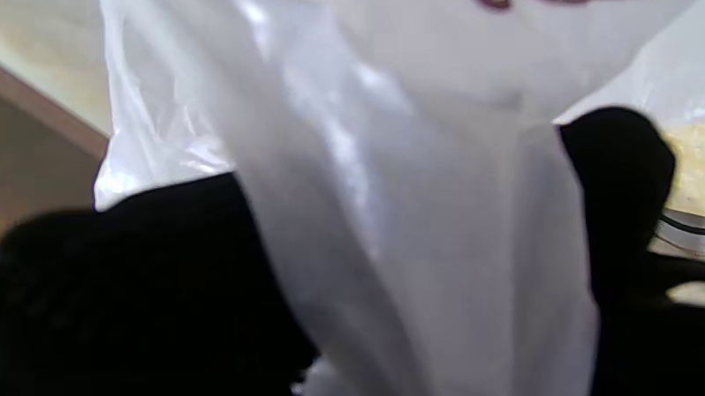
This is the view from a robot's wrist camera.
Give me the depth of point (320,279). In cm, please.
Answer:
Around 7.0 cm.
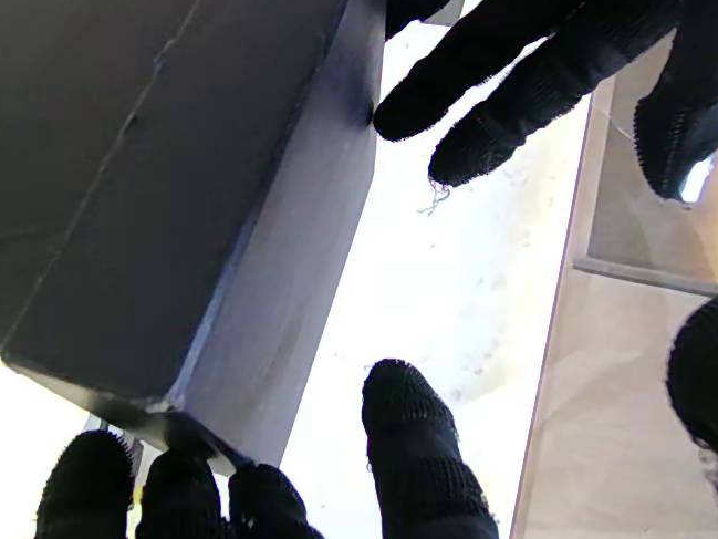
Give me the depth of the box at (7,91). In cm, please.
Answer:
Around 13.7 cm.
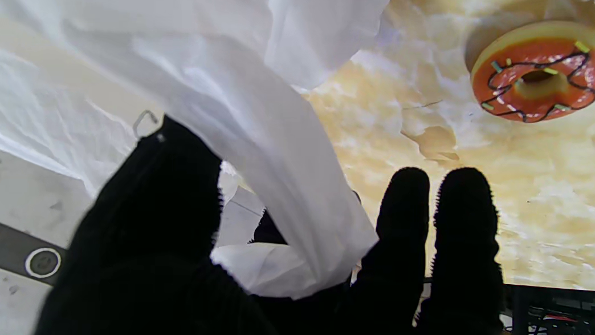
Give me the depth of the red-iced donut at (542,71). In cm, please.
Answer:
Around 13.5 cm.
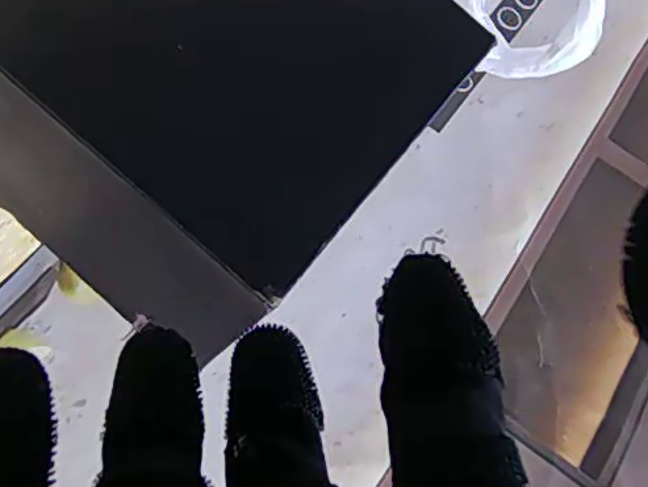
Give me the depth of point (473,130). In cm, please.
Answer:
Around 74.1 cm.
